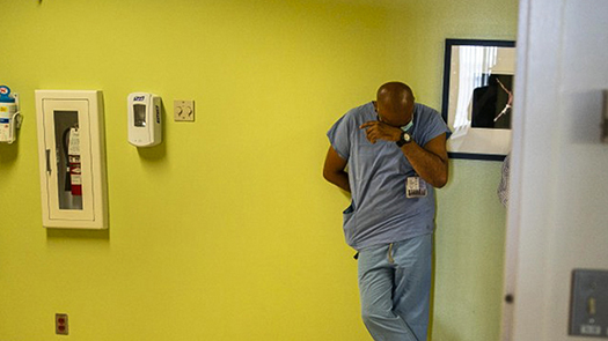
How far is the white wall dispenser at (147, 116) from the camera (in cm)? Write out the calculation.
Edge pixels: (144, 92), (145, 148)
Real span: about 27.6 cm
Span in pixels = sqrt((145 - 144)^2 + (148 - 92)^2) = 56 px
Focal length: about 740 px
Depth = focal length * real span / span in pixels = 740 * 27.6 / 56 = 364.7 cm
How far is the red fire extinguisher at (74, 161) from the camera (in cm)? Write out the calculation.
Edge pixels: (72, 126), (75, 196)
Real span: about 36.7 cm
Span in pixels = sqrt((75 - 72)^2 + (196 - 126)^2) = 70 px
Depth = focal length * real span / span in pixels = 740 * 36.7 / 70 = 388.0 cm
